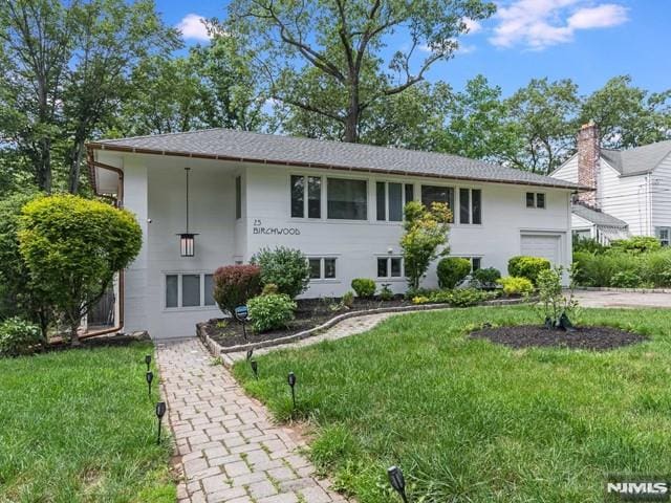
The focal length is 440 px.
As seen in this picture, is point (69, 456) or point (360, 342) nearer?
point (69, 456)

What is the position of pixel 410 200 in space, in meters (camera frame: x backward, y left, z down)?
(-14.12, -2.42, -1.64)

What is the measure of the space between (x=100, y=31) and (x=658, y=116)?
123 ft

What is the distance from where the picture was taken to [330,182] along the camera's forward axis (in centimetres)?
1304

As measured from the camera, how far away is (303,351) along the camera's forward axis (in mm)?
6789

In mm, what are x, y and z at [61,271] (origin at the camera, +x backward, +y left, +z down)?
(-8164, 5111, 381)

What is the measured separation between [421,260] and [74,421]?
1032 centimetres

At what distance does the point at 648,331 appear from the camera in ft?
22.7

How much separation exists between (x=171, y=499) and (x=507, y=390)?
10.2 feet

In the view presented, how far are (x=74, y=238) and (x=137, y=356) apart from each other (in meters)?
2.74

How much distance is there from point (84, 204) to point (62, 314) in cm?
242

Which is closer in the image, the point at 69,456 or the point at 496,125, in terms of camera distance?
the point at 69,456

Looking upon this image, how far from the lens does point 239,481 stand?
297cm

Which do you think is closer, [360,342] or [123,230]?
[360,342]

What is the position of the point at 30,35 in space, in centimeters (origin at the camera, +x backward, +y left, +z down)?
(-2019, 1404, -998)

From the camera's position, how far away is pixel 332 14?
80.5 feet

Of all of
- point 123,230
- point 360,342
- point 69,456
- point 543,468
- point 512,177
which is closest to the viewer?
point 543,468

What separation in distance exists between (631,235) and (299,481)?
24601 mm

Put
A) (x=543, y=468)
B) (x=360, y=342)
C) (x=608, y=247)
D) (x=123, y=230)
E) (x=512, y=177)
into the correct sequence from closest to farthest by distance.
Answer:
(x=543, y=468) → (x=360, y=342) → (x=123, y=230) → (x=512, y=177) → (x=608, y=247)

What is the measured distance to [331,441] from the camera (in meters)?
3.27

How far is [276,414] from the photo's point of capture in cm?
414

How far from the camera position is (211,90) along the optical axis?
1044 inches

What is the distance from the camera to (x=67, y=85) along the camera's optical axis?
2109 centimetres
